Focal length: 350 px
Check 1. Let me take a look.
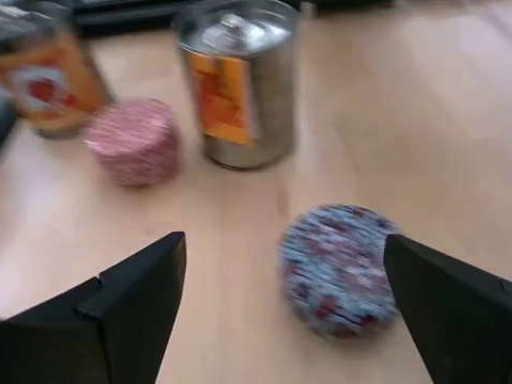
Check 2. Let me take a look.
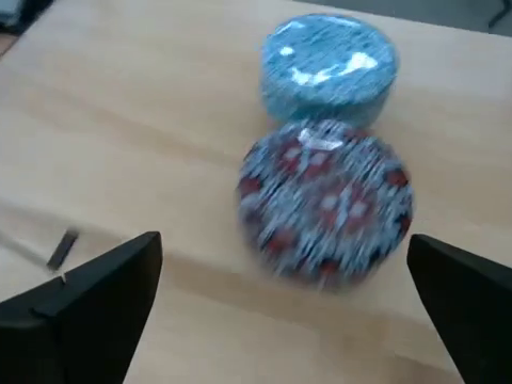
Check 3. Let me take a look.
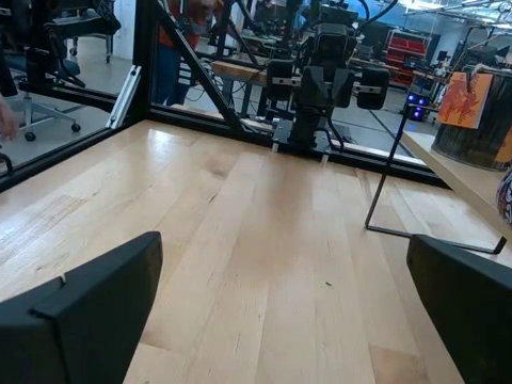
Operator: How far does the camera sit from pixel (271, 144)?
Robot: In this image, the depth of pixel (271, 144) is roughly 74.7 centimetres.
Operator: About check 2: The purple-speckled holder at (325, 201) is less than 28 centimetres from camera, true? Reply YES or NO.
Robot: YES.
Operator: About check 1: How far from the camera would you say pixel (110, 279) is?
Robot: The estimated depth of pixel (110, 279) from the camera is 7.3 centimetres.
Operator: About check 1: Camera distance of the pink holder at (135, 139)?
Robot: The pink holder at (135, 139) appears at a camera distance of 22.7 centimetres.
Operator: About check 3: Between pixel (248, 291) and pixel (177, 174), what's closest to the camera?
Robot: Comparing how far pixel (248, 291) and pixel (177, 174) are from the camera, the nearer is pixel (248, 291).
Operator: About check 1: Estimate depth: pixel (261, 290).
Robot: From the lens, pixel (261, 290) is about 19.1 centimetres away.
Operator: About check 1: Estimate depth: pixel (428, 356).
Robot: Pixel (428, 356) sits 8.5 centimetres from the camera.
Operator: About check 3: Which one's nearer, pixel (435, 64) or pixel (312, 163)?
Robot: Out of pixel (435, 64) and pixel (312, 163), closest to the camera is pixel (312, 163).
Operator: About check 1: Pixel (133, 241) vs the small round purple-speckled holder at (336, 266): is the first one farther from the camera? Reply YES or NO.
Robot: YES.
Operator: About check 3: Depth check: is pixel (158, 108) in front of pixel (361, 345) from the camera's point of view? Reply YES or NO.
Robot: NO.
